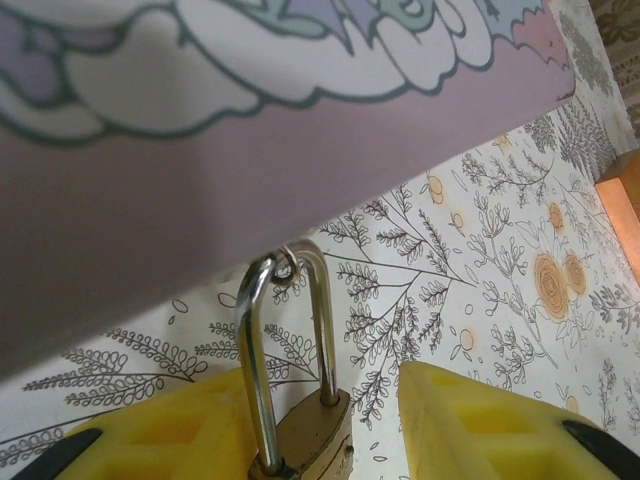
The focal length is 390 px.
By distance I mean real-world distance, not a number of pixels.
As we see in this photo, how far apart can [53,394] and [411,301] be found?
0.114m

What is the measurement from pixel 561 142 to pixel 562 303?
14.3cm

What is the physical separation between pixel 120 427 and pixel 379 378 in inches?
3.34

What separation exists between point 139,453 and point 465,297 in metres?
0.145

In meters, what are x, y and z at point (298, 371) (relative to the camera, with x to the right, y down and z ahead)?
(-0.007, 0.038, 0.112)

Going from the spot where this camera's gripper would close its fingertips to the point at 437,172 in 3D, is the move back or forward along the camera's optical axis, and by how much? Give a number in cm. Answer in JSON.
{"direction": "forward", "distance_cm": 8.9}

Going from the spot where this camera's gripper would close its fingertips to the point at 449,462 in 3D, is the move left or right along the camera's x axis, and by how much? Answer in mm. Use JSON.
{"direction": "right", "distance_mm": 17}

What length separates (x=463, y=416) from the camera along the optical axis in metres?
0.071

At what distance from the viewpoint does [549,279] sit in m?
0.227

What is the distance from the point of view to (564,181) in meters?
0.284

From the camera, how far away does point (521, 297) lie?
0.201 meters

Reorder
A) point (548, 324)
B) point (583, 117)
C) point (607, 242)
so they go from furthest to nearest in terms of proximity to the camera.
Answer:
point (583, 117) > point (607, 242) > point (548, 324)

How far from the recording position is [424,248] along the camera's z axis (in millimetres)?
162

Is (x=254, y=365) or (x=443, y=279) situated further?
(x=443, y=279)

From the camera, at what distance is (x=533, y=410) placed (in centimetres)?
6.7

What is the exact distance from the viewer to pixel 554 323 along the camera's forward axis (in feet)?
0.710

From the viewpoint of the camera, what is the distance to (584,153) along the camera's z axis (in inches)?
13.06

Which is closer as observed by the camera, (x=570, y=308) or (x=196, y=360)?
(x=196, y=360)

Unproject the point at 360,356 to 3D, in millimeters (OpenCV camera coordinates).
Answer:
(12, 38, 127)

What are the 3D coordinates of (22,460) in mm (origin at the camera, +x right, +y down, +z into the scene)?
(-56, 41, 73)

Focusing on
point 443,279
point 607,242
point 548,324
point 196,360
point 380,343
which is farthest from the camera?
point 607,242

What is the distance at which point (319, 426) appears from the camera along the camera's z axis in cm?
8.7

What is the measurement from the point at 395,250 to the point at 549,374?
0.120 metres

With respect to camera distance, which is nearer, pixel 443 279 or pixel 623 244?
pixel 443 279

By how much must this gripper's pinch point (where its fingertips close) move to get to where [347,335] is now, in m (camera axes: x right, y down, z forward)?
(0.006, -0.004, 0.033)

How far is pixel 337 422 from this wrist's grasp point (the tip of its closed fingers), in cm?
0.9

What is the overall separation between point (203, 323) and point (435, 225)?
111mm
